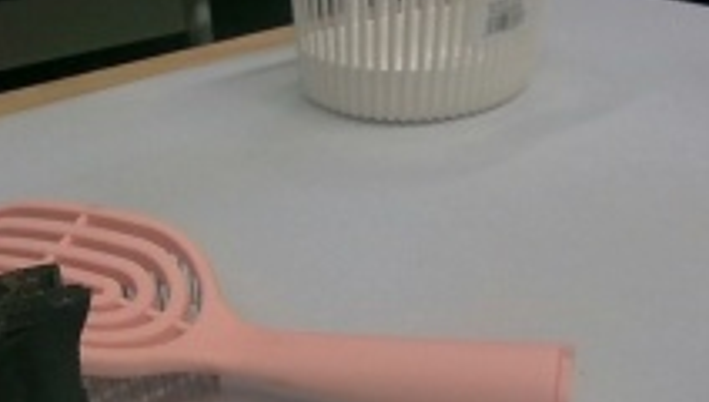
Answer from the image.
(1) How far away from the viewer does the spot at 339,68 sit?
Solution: ~408 mm
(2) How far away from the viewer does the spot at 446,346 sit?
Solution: ~194 mm
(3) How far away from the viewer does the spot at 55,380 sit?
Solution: ~80 mm
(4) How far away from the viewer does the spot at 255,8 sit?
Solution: ~2132 mm
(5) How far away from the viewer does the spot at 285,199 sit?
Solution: ~337 mm
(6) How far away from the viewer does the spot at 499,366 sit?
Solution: ~184 mm
